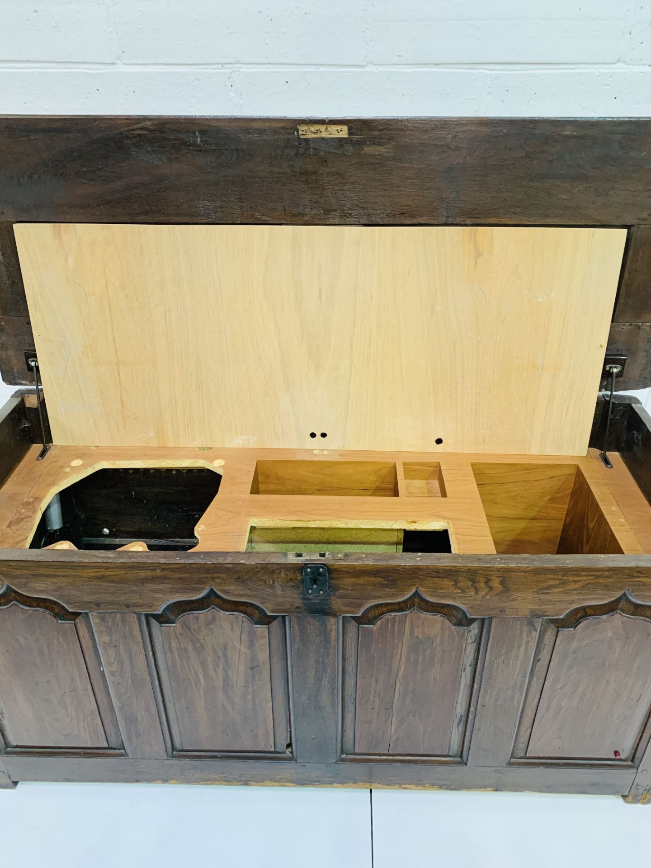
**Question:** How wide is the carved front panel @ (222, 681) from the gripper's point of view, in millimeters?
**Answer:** The carved front panel @ (222, 681): about 249 millimeters.

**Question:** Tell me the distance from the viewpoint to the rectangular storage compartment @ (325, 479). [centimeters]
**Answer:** It's about 205.7 centimeters away.

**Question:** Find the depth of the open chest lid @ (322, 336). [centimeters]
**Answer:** It's roughly 198.8 centimeters from the lens.

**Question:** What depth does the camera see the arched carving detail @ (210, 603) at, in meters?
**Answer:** Somewhere near 1.675 meters.

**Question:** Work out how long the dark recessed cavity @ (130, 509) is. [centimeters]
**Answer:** close to 40.8 centimeters

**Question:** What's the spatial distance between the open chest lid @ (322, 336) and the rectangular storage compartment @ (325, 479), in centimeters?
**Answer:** My estimate is 30.9 centimeters.

